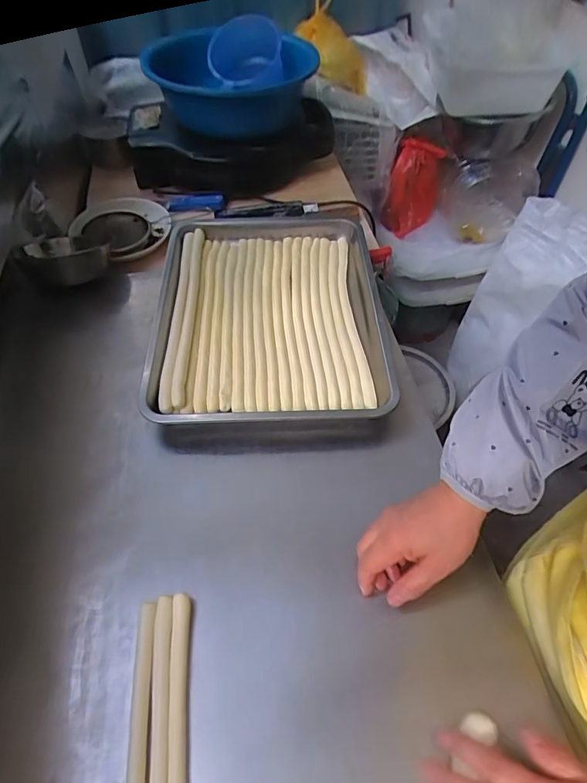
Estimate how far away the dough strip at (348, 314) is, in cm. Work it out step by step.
Edges: (337, 240), (369, 408)
Actual span ≈ 27.5 cm
Span in pixels = √((369 - 337)² + (408 - 240)²) = 171 px
Focal length ≈ 460 px
Depth = focal length · actual span / span in pixels = 460 · 27.5 / 171 = 74.0 cm
